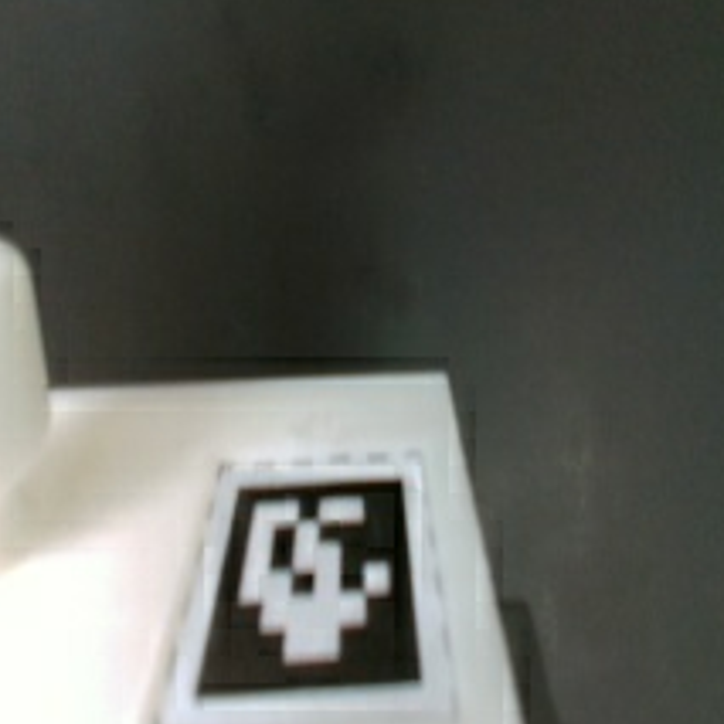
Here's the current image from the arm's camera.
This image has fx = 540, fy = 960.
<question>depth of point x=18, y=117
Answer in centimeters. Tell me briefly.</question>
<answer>Estimated at 12.4 cm.</answer>
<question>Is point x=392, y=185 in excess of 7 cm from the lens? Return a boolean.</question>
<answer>true</answer>
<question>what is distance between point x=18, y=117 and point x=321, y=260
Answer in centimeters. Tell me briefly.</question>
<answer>Just about 7.1 cm.</answer>
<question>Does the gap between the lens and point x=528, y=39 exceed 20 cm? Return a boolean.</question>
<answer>false</answer>
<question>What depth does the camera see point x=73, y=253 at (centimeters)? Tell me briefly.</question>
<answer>Looks like 13.1 cm.</answer>
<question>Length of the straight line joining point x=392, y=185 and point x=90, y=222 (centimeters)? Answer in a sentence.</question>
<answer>It comes to 7.2 cm.</answer>
